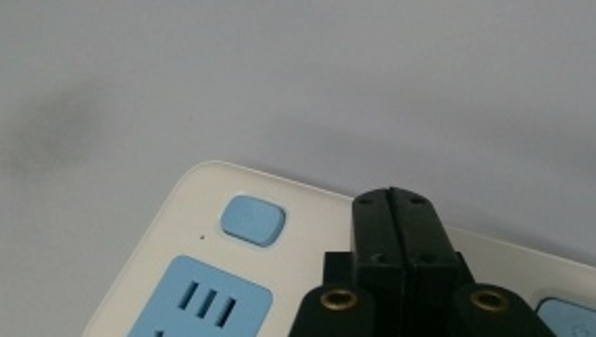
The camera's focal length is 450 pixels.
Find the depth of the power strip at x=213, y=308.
4.6 inches, roughly.
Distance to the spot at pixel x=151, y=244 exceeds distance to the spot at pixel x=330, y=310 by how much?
Just about 2.7 inches.
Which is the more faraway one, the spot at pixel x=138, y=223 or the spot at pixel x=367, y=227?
The more distant is the spot at pixel x=138, y=223.
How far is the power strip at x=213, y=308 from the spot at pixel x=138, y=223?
Approximately 2.9 inches.
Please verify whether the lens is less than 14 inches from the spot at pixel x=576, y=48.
Yes
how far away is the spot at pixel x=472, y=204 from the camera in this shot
It's 5.5 inches away.
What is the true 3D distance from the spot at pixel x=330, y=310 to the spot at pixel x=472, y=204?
approx 3.6 inches
